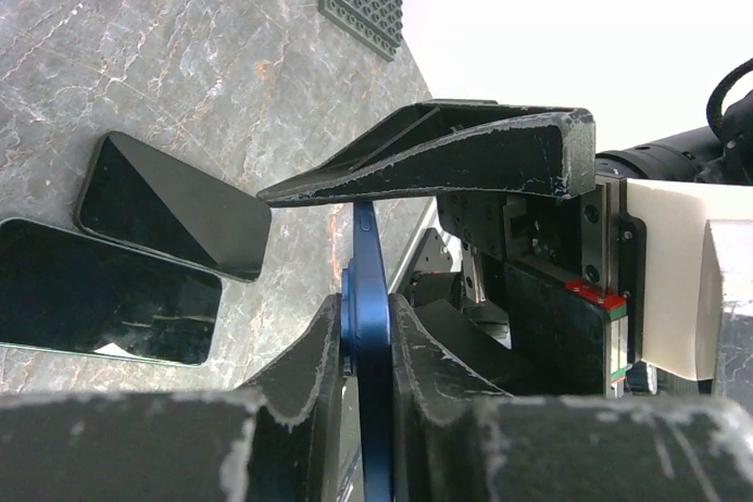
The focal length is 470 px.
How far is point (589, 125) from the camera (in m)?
0.12
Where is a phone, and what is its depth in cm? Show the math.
Position in the image: (74, 295)
Edges: (83, 353), (103, 240)
Apparent span = √((103 − 83)² + (353 − 240)²) = 115 px
Physical span ≈ 7.1 cm
Distance from the camera = focal length × physical span / apparent span = 470 × 7.1 / 115 = 29.0 cm
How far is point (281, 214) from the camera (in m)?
0.43
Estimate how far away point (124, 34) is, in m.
0.33
